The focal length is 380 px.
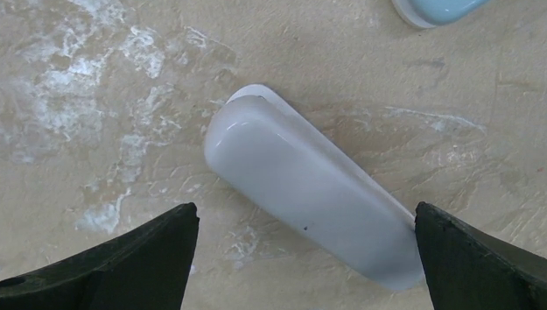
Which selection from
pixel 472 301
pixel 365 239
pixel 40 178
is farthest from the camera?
pixel 40 178

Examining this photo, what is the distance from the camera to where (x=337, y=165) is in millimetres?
128

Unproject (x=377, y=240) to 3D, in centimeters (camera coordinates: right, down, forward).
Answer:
(3.9, 3.2, 13.8)

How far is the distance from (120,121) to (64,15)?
0.158 ft

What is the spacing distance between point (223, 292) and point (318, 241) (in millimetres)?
83

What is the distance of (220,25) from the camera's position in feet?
0.541

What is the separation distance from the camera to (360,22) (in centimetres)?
16.1

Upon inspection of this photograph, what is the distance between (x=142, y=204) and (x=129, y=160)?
0.072 ft

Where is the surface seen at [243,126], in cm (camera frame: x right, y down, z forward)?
(-0.9, -0.9, 11.9)

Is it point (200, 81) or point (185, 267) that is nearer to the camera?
point (185, 267)

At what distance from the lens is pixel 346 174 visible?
129 mm

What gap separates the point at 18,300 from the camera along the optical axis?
0.061 m

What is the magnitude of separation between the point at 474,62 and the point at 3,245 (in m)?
0.240

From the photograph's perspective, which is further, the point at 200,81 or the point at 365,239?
the point at 200,81

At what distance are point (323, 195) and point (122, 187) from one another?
0.105 m

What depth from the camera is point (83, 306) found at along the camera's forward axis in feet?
0.252

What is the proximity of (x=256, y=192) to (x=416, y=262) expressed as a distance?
0.228 feet

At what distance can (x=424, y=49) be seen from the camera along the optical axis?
0.529 feet

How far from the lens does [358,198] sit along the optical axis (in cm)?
13.0

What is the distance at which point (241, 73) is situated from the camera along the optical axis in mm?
169

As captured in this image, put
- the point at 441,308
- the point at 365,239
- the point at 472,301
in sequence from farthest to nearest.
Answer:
the point at 365,239 → the point at 441,308 → the point at 472,301

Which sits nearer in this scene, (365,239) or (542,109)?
(365,239)

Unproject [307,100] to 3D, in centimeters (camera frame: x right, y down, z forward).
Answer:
(1.6, -2.4, 17.0)
